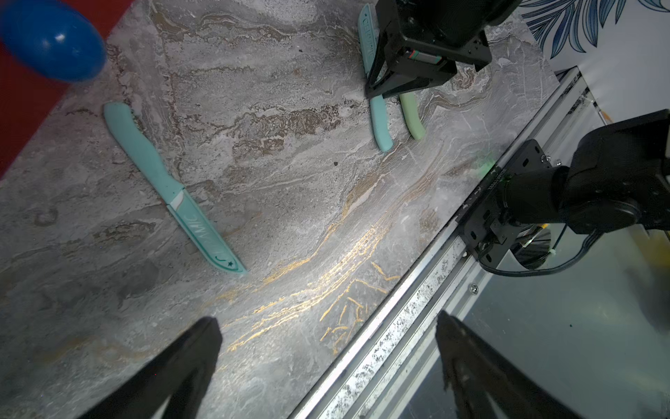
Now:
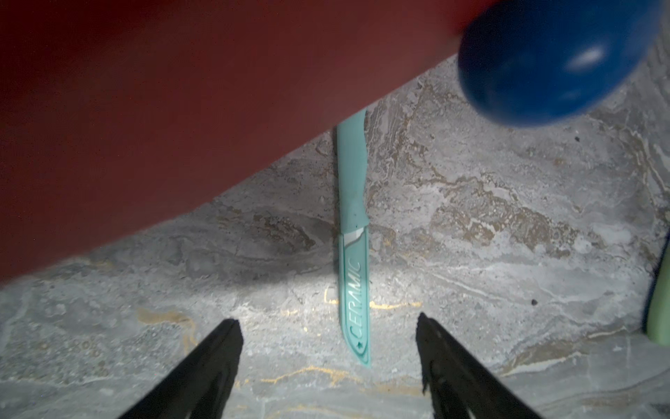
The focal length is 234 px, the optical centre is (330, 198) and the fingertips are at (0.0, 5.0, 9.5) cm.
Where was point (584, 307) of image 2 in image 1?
[369, 146]
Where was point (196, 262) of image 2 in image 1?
[66, 295]
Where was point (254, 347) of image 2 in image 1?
[155, 318]
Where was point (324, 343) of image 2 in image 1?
[206, 281]
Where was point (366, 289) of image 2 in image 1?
[210, 227]
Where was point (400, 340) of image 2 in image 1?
[261, 243]
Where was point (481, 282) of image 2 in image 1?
[293, 173]
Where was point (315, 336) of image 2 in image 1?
[197, 281]
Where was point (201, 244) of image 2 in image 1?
[62, 280]
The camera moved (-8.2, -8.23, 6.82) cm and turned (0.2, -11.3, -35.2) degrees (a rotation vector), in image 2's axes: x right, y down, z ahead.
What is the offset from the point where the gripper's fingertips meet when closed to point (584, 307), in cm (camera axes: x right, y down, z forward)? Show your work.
Match in image 1: (369, 146)
Lens distortion: small
Corrected for the turn = (369, 146) rotated by (-0.2, 11.3, 35.2) degrees = (441, 192)
Disparity in x = 441 - 584 = -143 px
Pixels from centre = 441 - 330 = 111 px
Depth = (focal length * move right - pixels from centre * move ahead) / disparity = (234 * (-8.2) - 111 * 6.82) / (-143) = (-1918.8 - 757.02) / (-143) = -2675.82 / (-143) = 18.7 cm
Right of the camera ~ 20.4 cm
Down from the camera ~ 8.2 cm
Offset = (right, down, depth) - fingertips = (20.4, 8.2, 18.7) - (0.0, 5.0, 9.5) = (20.4, 3.2, 9.2) cm
Would the fingertips close on that exact spot? no
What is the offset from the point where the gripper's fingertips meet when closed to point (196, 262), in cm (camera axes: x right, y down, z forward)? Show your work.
Match in image 1: (66, 295)
Lens distortion: small
Corrected for the turn = (66, 295) rotated by (-0.2, 11.3, 35.2) degrees = (146, 151)
Disparity in y = 151 - 262 = -111 px
Pixels from centre = 151 - 198 = -47 px
Depth = (focal length * move down - pixels from centre * move ahead) / disparity = (234 * (-8.23) - (-47) * 6.82) / (-111) = (-1925.82 - (-320.54)) / (-111) = -1605.28 / (-111) = 14.5 cm
Right of the camera ~ -8.3 cm
Down from the camera ~ 3.7 cm
Offset = (right, down, depth) - fingertips = (-8.3, 3.7, 14.5) - (0.0, 5.0, 9.5) = (-8.3, -1.3, 5.0) cm
Would the fingertips close on that exact spot? no
